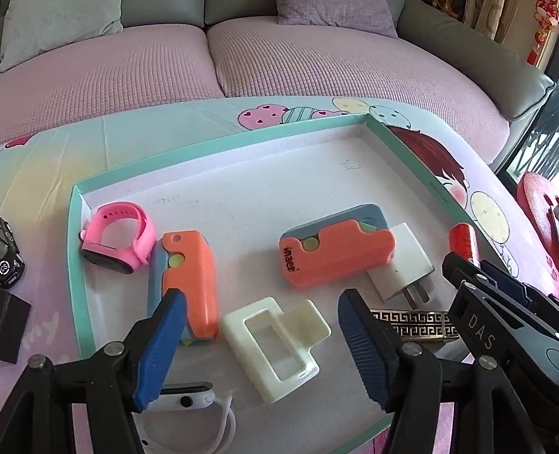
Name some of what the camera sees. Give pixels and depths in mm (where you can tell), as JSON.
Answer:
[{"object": "white watch", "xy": [189, 414]}, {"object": "black toy car", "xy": [2, 259]}, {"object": "gold patterned bar", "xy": [413, 323], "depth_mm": 157}, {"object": "pink watch", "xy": [120, 243]}, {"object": "white plug", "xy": [403, 267], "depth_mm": 167}, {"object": "shallow teal-rimmed tray", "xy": [75, 272], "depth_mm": 139}]

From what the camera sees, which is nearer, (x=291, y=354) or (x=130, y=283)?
(x=291, y=354)

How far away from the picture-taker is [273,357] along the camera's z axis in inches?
5.23

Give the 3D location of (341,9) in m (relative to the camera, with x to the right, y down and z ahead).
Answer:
(0.185, -0.602, 0.598)

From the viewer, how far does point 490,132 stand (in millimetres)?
558

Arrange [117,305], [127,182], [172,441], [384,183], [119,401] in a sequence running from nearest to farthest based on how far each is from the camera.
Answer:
[119,401], [172,441], [117,305], [127,182], [384,183]

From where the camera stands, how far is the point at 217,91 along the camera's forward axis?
394 millimetres

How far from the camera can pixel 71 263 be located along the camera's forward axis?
0.139 m

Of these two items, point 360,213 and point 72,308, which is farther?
point 360,213

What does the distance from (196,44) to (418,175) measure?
1.804 ft

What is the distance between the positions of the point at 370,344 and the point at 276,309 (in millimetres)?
71

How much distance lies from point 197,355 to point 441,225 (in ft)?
0.740

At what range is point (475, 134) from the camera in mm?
538

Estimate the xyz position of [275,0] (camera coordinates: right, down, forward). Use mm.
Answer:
(1, -670, 634)

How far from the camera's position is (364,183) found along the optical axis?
246mm

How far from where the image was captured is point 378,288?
179 millimetres

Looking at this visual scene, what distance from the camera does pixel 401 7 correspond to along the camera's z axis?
76.7cm

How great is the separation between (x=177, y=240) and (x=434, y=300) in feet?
0.619
